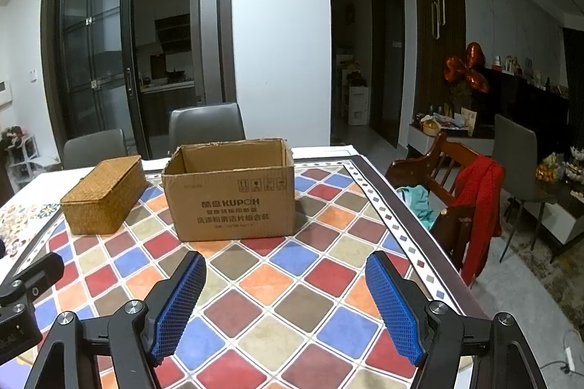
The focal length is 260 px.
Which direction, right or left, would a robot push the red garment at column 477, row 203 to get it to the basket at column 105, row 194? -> left
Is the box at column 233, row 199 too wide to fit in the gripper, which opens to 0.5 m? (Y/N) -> N
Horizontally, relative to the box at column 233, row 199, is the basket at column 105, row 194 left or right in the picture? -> left
